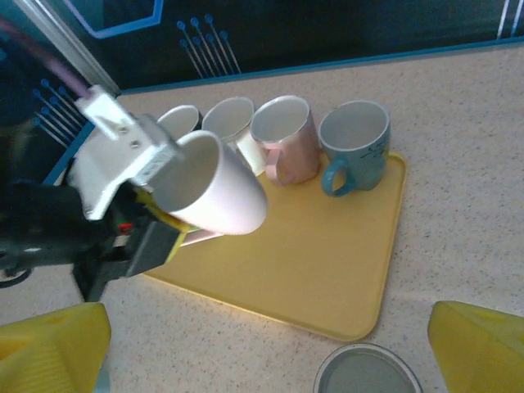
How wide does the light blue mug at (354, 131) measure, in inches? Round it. My estimate is 3 in.
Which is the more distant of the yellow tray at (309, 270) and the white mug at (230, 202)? My answer is the yellow tray.
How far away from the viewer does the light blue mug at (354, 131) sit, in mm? The camera is 395 mm from the light blue mug at (354, 131).
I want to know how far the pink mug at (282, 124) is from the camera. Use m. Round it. The depth is 0.43 m.
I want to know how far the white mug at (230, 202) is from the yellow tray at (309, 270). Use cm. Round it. They're about 19 cm apart.
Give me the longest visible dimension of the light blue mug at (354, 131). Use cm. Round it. Probably 11 cm.
